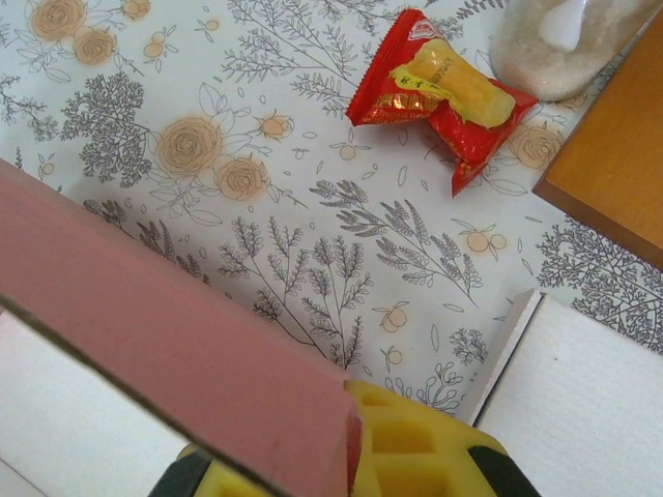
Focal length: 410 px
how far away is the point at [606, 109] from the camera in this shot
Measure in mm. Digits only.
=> 214
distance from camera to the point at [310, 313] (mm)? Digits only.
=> 218
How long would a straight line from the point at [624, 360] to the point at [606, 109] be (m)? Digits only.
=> 0.132
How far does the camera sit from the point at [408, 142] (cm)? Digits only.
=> 23.7
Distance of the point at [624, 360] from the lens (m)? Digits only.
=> 0.171
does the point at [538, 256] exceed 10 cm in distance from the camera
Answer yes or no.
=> yes
